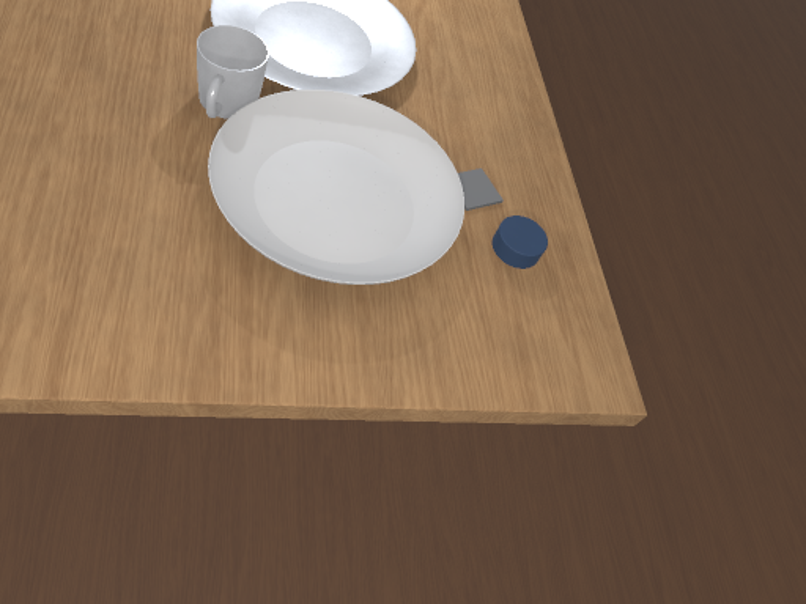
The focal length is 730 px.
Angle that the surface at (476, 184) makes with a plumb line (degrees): 90
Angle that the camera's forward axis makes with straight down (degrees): 38
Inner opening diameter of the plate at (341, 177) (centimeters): 26.8
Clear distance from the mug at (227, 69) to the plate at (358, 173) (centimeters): 0.9
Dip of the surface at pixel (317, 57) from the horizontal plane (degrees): 0
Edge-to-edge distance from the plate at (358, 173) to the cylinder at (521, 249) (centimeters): 4.6
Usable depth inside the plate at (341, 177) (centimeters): 3.3
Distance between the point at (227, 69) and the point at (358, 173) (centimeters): 17.5
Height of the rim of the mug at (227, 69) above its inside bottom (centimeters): 6.4
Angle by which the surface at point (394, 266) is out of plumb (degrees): 60
